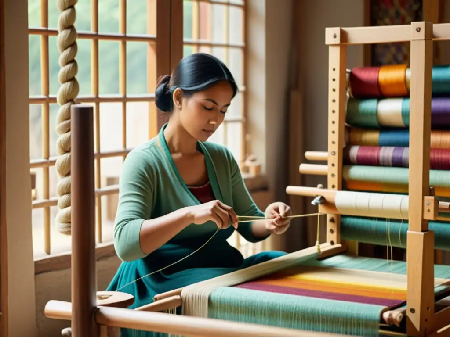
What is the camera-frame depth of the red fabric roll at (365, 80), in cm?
289.1
